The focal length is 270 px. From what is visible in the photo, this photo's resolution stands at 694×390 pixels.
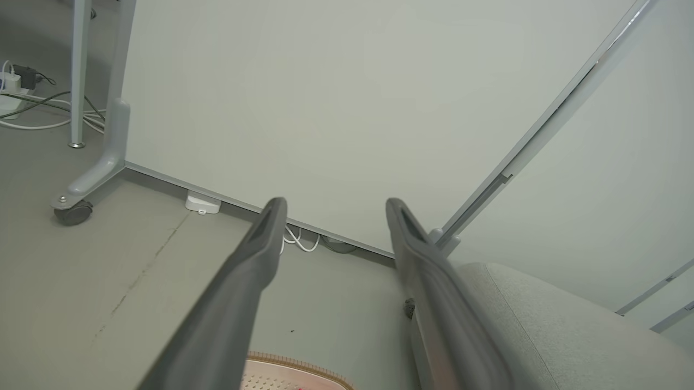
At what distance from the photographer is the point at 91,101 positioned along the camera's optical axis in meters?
0.975

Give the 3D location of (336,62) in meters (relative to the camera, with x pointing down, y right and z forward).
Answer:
(-0.311, -0.025, 0.612)

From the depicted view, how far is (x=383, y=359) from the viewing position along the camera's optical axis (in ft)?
2.342

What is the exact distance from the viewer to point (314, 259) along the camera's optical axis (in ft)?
2.884

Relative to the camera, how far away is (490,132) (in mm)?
734

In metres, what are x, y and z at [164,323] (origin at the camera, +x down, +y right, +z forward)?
(0.261, -0.370, 0.534)

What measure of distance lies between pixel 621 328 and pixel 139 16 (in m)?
1.330

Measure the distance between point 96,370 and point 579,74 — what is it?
1.213m

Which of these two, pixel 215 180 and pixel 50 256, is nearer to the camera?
pixel 50 256

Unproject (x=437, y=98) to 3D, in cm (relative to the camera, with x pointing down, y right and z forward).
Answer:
(-24.8, 23.1, 67.3)

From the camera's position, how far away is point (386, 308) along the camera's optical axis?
2.835 ft

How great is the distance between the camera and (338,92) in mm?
650

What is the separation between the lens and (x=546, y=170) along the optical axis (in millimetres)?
812

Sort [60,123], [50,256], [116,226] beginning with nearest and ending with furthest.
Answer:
1. [50,256]
2. [116,226]
3. [60,123]

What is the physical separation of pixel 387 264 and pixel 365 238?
0.194m

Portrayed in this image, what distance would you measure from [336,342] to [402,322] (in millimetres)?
255

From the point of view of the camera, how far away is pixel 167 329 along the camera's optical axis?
20.78 inches

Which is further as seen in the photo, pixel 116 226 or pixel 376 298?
pixel 376 298

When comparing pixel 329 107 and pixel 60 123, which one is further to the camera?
pixel 60 123

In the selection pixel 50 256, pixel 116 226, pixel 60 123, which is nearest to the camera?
pixel 50 256

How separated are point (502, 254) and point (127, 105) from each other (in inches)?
50.16

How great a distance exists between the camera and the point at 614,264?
109.1cm

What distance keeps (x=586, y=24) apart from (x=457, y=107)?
1.131 ft
